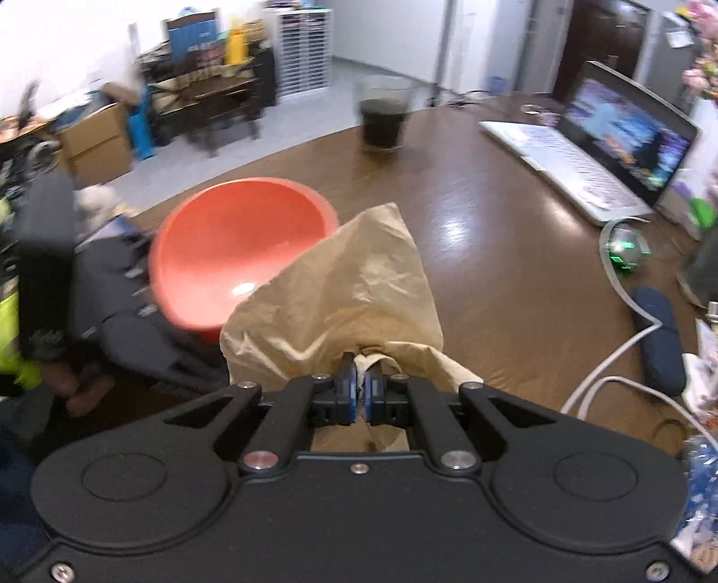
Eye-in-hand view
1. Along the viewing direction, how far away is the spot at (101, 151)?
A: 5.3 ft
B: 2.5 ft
A
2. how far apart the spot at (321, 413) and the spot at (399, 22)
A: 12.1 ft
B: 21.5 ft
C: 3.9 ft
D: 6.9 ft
A
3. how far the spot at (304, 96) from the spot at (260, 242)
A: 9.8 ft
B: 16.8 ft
A
